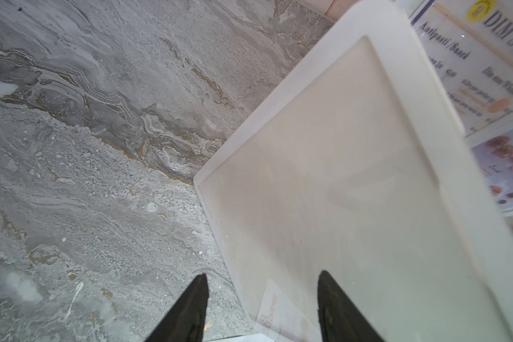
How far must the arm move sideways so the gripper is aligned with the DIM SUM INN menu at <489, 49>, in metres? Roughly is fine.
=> right: 0.16
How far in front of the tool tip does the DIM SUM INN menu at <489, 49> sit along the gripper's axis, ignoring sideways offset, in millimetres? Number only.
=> 96
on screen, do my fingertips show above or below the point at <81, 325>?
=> above
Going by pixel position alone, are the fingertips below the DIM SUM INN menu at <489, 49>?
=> yes
